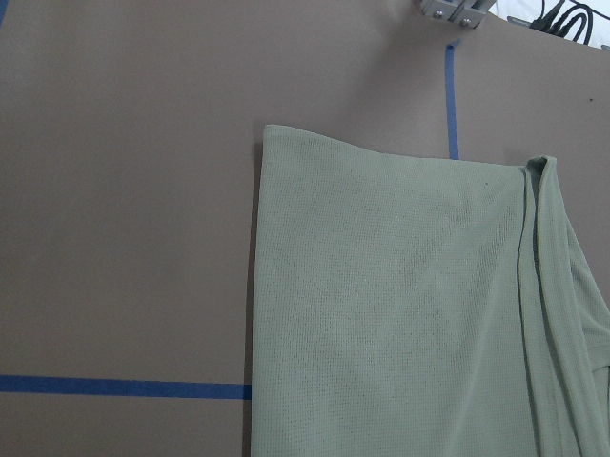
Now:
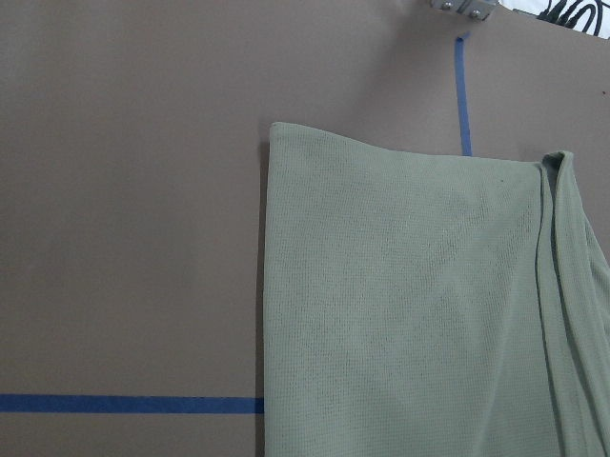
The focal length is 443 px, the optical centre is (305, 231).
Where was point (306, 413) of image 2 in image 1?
[291, 400]
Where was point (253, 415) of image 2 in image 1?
[241, 401]
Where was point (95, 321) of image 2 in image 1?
[94, 309]
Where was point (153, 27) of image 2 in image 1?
[154, 31]
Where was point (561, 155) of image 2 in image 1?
[545, 160]
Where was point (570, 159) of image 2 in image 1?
[553, 164]
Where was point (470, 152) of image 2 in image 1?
[457, 155]
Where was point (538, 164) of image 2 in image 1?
[522, 168]
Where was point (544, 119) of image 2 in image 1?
[531, 124]
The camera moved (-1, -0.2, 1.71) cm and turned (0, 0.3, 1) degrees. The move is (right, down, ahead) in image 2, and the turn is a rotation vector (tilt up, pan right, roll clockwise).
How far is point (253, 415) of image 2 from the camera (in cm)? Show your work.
In image 1: (241, 401)
Lens distortion: small
With the camera's turn undone = (241, 401) rotated by (0, -0.3, -1) degrees = (242, 402)
Parallax in y = 402 - 415 = -13 px
Pixels from centre = 402 - 231 = 171 px
Depth = (focal length * move down - pixels from centre * move ahead) / parallax = (443 * (-0.2) - 171 * 1.71) / (-13) = (-88.6 - 292.41) / (-13) = -381.01 / (-13) = 29.3 cm
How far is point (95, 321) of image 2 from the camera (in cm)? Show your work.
In image 1: (94, 309)
Lens distortion: small
With the camera's turn undone = (94, 309) rotated by (0, -0.3, -1) degrees = (93, 313)
Parallax in y = 313 - 321 = -8 px, too small to triangulate
Estimated depth ~ 27.9 cm
